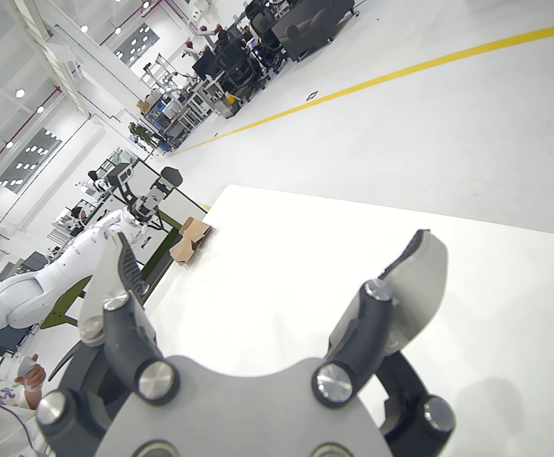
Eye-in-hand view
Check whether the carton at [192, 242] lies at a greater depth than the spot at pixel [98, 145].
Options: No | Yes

No

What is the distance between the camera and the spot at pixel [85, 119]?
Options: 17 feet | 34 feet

17 feet

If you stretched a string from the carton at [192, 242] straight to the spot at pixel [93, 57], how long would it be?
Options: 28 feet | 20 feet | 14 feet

20 feet

